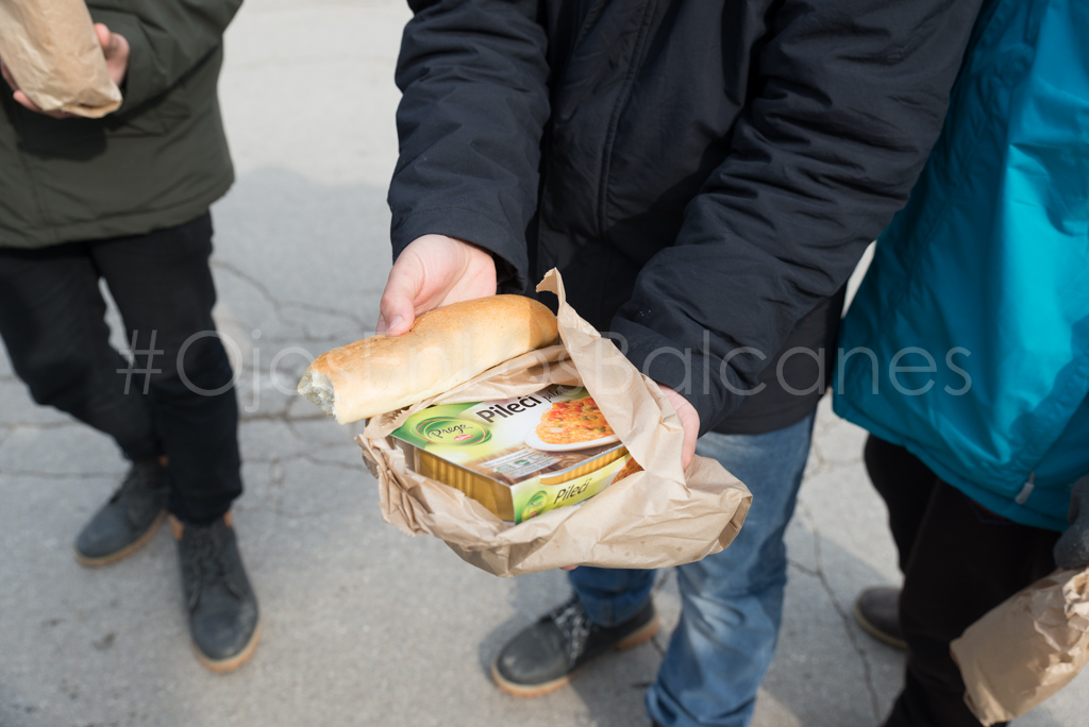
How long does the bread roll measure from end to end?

0.207 m.

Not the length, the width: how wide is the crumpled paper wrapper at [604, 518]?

0.215 m.

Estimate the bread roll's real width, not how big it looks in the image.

0.062 m.

